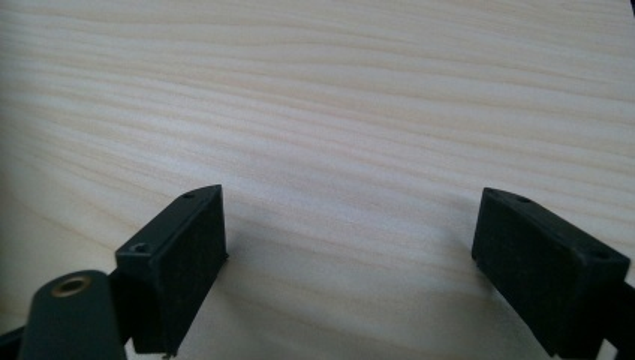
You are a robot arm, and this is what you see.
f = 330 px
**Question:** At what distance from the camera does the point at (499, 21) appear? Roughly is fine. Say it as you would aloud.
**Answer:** Sixteen centimetres

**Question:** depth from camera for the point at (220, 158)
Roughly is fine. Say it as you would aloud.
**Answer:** Twelve centimetres

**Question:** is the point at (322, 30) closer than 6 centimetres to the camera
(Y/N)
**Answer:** N

